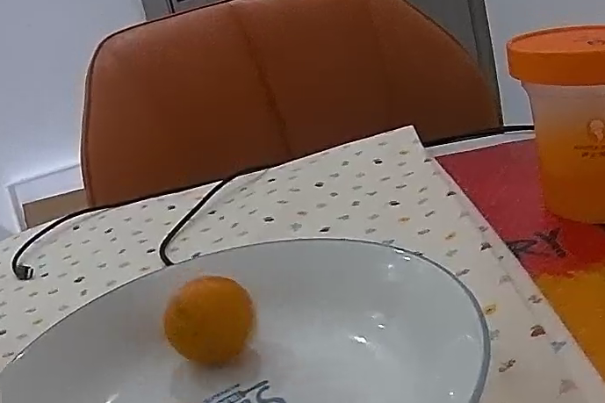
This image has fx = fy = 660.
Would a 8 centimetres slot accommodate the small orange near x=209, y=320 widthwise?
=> Yes.
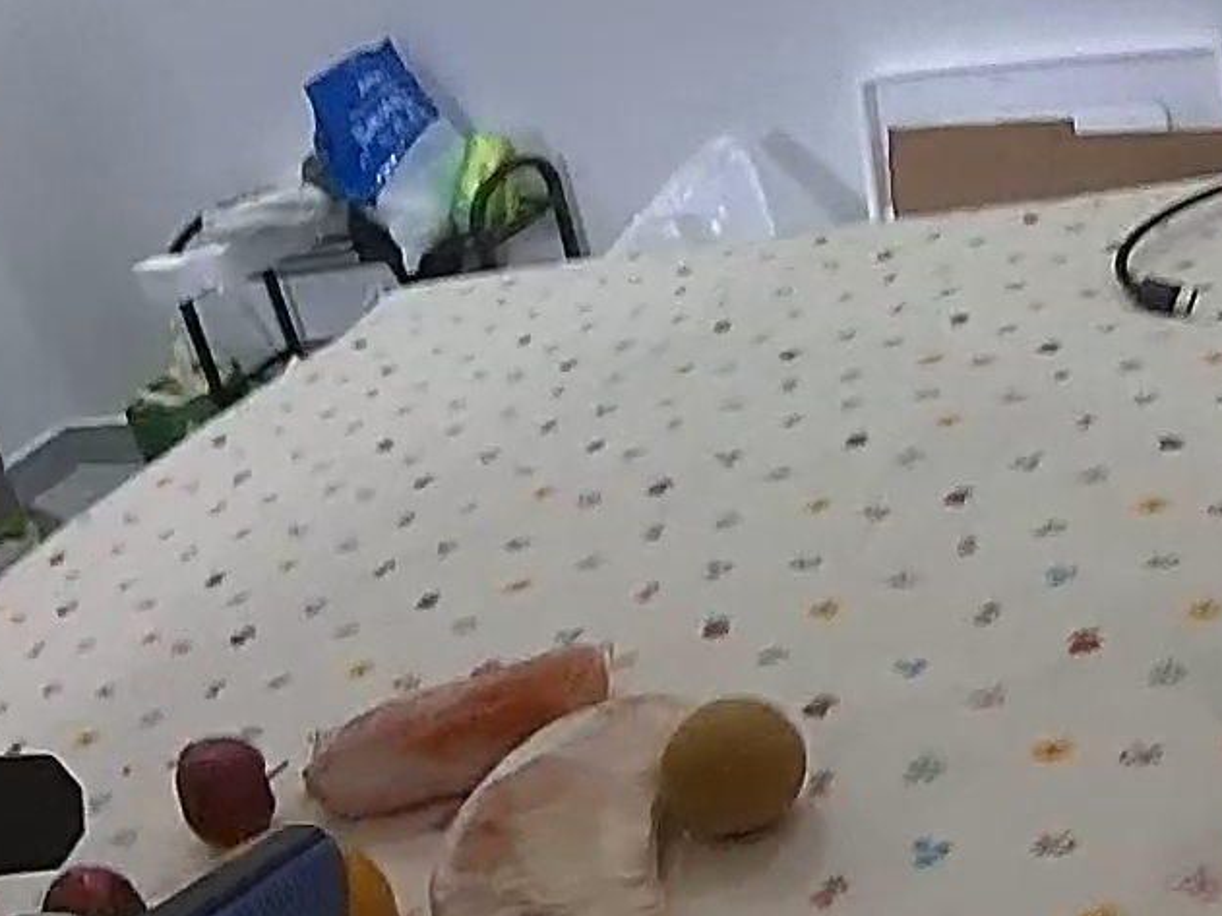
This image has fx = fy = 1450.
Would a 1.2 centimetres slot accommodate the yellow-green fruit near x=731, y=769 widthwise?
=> No.
